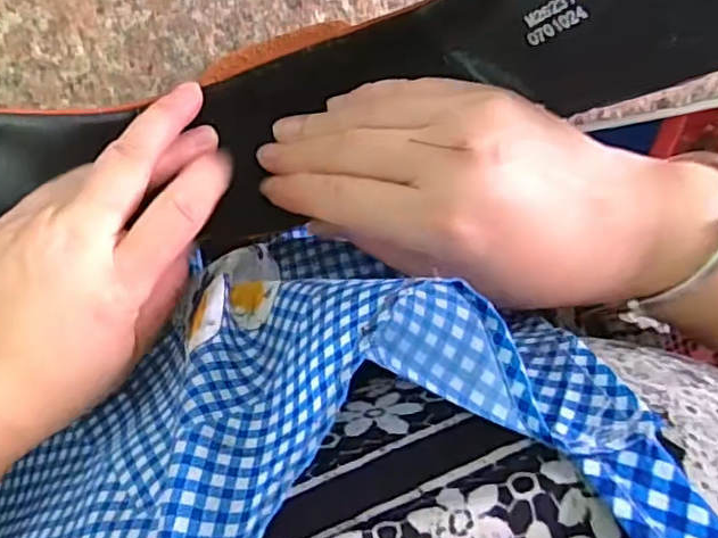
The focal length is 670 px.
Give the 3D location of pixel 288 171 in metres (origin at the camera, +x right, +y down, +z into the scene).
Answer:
(-0.029, -0.040, 0.269)

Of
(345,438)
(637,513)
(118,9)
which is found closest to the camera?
(637,513)

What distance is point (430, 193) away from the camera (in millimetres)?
227

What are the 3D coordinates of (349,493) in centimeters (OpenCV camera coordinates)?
(-0.4, 6.0, 19.6)

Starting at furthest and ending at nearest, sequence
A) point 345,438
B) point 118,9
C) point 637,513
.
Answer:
point 118,9 → point 345,438 → point 637,513

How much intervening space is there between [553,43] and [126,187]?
167mm

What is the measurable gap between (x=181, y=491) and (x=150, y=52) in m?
0.178

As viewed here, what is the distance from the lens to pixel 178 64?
0.271 meters

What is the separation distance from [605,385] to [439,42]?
0.141m

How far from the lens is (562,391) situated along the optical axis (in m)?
0.211

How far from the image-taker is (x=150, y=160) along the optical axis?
23.5 centimetres

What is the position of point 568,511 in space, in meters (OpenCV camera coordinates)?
(0.049, 0.058, 0.186)

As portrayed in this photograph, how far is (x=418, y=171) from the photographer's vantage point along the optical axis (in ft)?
0.752

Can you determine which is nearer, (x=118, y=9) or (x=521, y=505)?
(x=521, y=505)

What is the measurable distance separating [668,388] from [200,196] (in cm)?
15.5

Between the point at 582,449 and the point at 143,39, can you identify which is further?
the point at 143,39

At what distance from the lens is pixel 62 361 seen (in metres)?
0.219

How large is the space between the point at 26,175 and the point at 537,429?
205mm

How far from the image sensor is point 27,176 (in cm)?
25.3

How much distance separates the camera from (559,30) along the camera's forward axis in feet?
0.835

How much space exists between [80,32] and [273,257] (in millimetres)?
129

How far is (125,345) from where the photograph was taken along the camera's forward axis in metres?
0.233

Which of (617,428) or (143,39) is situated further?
(143,39)
